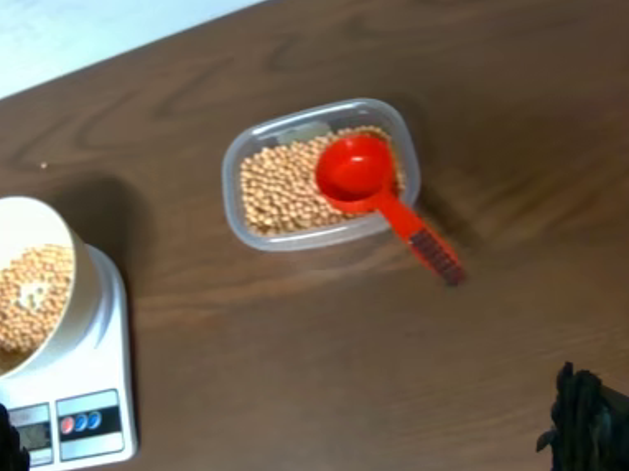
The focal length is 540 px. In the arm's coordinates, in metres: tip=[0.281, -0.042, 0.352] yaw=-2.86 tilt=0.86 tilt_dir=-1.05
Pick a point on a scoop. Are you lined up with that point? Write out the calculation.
Scoop: at (356, 165)
Spot straight below the gripper: (393, 464)
Error right in the picture ~ -0.008 m
Error up in the picture ~ 0.235 m
Picture right, in the arm's axes = (cos(yaw), sin(yaw)) = (cos(-2.86), sin(-2.86)) = (-0.961, -0.278)
Picture up, in the arm's axes = (-sin(yaw), cos(yaw)) = (0.278, -0.961)
Move = error right * picture right + error up * picture up = -0.008 * (-0.961, -0.278) + 0.235 * (0.278, -0.961) = (0.073, -0.224) m
Target = tip + move = (0.281, -0.042) + (0.073, -0.224) = (0.354, -0.266) m
Distance to move = sqrt(0.073**2 + (-0.224)**2) = 0.236 m
Lined up (within 0.02 m)? 0.236 >= 0.02, so no
